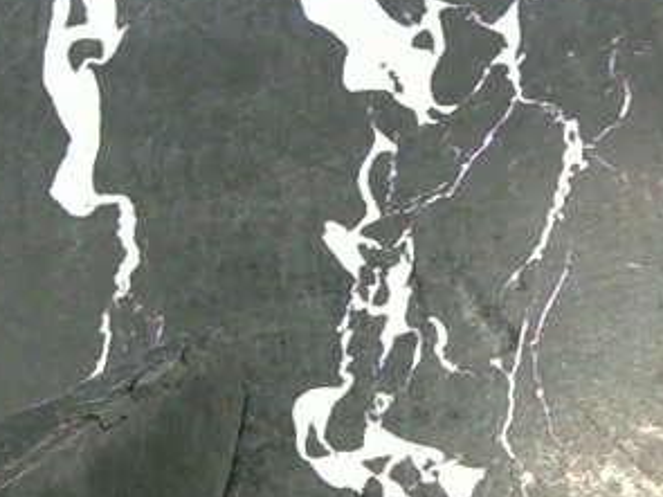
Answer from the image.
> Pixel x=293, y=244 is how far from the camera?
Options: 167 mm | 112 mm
167 mm
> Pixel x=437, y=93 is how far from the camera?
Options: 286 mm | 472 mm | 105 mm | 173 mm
173 mm
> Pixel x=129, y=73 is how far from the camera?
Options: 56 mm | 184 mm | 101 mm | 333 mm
184 mm
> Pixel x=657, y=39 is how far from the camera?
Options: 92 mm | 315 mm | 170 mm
170 mm
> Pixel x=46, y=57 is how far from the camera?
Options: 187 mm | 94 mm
187 mm
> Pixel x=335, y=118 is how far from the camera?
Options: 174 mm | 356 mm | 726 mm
174 mm
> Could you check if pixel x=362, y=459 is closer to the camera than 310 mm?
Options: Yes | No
Yes
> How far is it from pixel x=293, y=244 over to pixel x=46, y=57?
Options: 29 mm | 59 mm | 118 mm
59 mm
